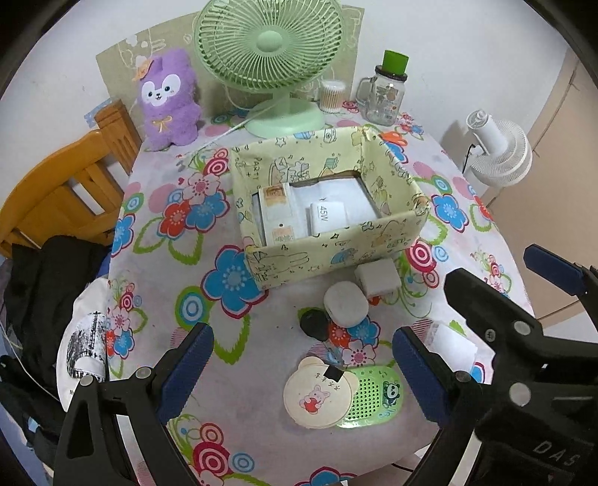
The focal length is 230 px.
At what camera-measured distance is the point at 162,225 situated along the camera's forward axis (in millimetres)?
313

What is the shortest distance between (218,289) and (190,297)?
0.04 m

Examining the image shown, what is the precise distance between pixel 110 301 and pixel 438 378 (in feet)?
1.26

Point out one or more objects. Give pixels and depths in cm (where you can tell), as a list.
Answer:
- yellow patterned box (336, 258): 24.1 cm
- clear white-filled box (454, 346)
- round cream bunny mirror (316, 396)
- wooden chair (56, 187)
- grey cube (378, 277): 26.0 cm
- green desk fan (269, 56)

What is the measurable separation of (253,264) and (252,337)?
0.10 metres

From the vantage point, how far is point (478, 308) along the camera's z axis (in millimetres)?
68

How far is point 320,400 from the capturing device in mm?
207

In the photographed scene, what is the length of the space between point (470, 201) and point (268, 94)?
51.6 cm

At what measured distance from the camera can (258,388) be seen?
0.735 feet

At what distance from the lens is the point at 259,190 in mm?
305

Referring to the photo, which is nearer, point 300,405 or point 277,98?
point 300,405

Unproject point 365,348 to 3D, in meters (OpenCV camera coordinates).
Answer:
(0.075, 0.102, 0.247)

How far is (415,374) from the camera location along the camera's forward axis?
79 mm

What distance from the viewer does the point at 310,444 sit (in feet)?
0.64

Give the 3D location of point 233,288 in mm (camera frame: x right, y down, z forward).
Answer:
(-84, 35, 273)

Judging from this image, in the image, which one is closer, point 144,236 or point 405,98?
point 144,236

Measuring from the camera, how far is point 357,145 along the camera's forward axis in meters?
0.29

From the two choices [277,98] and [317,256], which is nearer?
[317,256]
